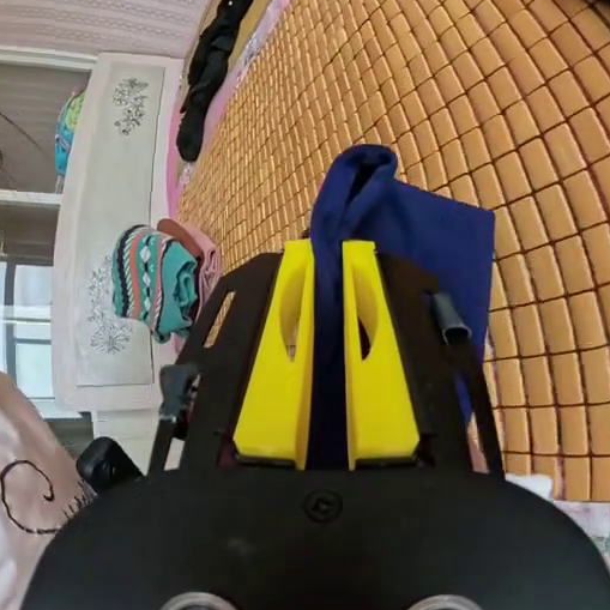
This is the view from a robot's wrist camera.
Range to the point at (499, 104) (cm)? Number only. 21.4
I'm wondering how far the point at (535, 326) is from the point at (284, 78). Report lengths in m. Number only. 0.574
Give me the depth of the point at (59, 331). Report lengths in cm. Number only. 120.2
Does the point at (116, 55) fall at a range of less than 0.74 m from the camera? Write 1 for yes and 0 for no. 0
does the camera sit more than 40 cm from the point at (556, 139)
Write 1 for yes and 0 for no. 0
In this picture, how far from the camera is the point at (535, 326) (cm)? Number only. 21.8
